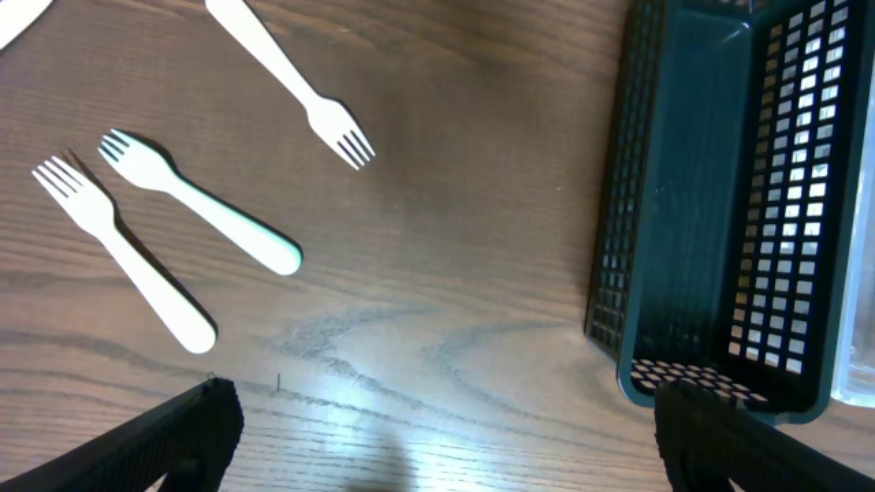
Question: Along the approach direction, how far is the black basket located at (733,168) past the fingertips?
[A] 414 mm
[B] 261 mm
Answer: [B] 261 mm

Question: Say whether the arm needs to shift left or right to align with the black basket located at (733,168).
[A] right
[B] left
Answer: [A] right

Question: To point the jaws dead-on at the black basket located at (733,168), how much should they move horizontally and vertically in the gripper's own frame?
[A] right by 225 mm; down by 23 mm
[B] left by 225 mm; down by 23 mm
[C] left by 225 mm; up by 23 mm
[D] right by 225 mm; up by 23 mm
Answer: [A] right by 225 mm; down by 23 mm

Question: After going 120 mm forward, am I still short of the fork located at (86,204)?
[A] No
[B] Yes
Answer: [B] Yes

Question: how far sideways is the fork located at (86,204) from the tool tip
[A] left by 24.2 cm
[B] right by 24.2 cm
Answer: [A] left by 24.2 cm

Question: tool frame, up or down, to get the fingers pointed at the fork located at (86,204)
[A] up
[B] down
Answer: [B] down

